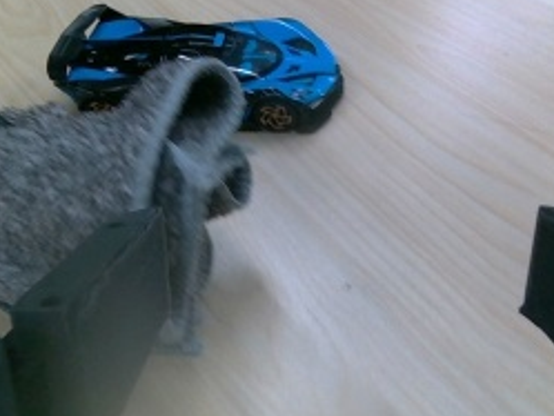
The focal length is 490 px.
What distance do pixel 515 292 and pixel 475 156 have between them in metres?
0.073

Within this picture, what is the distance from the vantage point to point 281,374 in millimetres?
181

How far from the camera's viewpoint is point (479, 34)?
11.34 inches

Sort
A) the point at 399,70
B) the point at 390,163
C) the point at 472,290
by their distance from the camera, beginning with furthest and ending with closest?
the point at 399,70 > the point at 390,163 > the point at 472,290

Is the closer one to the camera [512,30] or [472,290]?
[472,290]

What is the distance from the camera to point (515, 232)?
0.206 metres

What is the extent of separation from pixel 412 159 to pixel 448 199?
29 mm

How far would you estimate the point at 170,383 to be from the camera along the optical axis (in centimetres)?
18.3

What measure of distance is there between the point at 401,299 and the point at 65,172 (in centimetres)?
13.1

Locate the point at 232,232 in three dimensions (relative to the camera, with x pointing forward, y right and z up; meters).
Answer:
(0.221, -0.020, -0.011)

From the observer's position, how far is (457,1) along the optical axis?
0.310 meters

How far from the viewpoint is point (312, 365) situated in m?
0.182

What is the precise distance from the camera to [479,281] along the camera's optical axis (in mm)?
194

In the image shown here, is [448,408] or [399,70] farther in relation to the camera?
[399,70]

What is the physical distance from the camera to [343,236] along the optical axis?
8.40 inches

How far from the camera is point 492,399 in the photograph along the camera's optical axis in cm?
16.7

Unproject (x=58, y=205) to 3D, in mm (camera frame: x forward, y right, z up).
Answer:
(152, -67, 1)

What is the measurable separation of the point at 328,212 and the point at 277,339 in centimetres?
6.4

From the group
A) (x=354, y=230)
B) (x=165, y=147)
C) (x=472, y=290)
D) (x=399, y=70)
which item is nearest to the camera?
(x=165, y=147)

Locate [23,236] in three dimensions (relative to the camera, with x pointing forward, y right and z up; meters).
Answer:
(0.156, -0.079, -0.009)

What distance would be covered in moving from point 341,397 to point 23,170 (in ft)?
0.431

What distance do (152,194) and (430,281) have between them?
11.8 cm

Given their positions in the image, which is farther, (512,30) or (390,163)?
(512,30)
